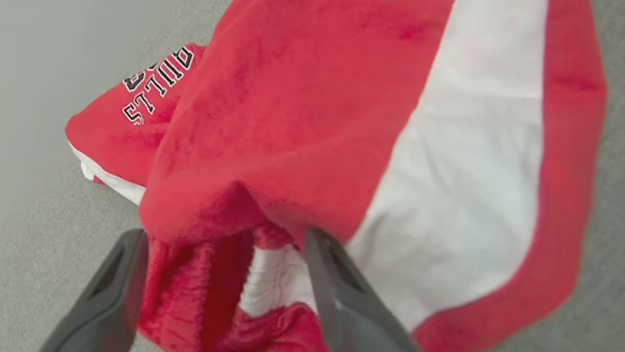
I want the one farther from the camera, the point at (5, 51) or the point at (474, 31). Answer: The point at (5, 51) is the farther one.
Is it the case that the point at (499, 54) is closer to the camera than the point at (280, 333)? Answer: no
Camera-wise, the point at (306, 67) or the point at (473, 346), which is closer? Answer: The point at (473, 346), I think.
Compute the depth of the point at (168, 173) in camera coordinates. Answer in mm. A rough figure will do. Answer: 134 mm from the camera.
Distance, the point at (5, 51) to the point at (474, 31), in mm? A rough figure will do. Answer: roughly 627 mm
